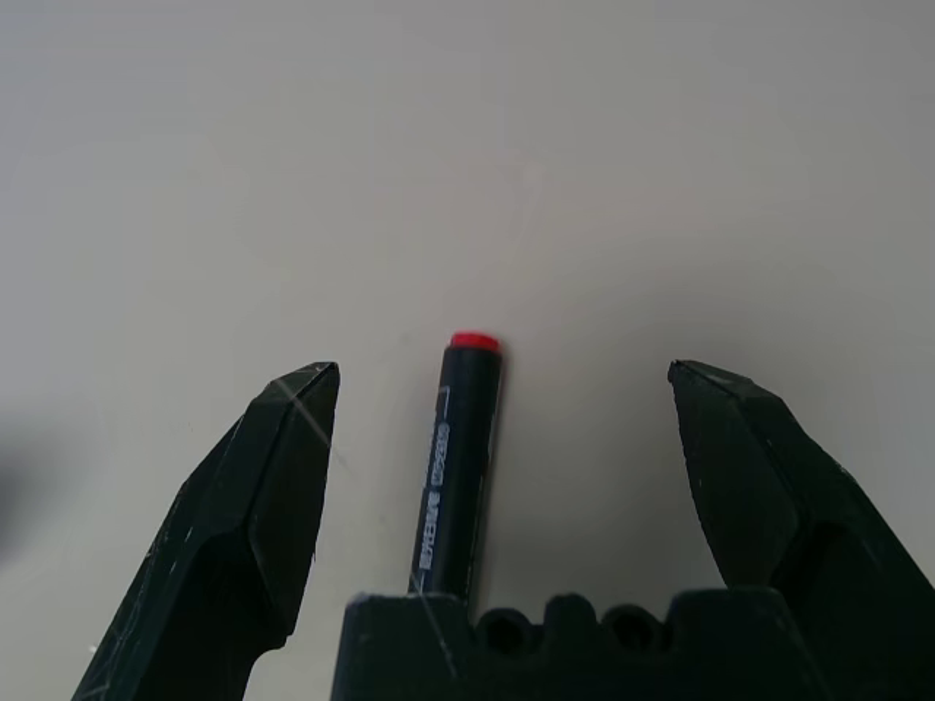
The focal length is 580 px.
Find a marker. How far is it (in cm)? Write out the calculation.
Location: (469, 386)
Edges: (428, 460), (486, 469)
Size in pixels = sqrt((486 - 428)^2 + (469 - 460)^2) = 59 px
Physical size: about 1.7 cm
Depth = focal length * physical size / size in pixels = 580 * 1.7 / 59 = 16.7 cm
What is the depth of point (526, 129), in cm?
21.6
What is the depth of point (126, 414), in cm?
19.5
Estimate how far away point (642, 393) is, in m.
0.178
